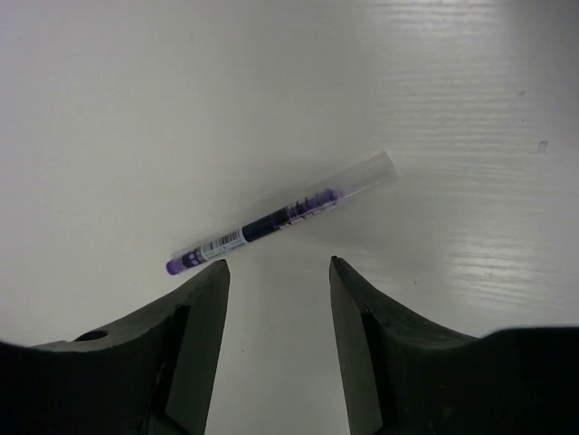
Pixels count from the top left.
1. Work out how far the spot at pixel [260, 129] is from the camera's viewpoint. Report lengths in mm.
180 millimetres
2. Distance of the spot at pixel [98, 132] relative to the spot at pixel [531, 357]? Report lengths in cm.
22.9 centimetres
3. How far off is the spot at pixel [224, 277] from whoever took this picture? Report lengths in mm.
139 millimetres
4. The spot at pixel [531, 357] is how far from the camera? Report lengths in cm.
3.2 centimetres
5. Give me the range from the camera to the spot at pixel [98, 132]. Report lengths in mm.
206 millimetres
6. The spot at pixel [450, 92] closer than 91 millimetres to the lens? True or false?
false
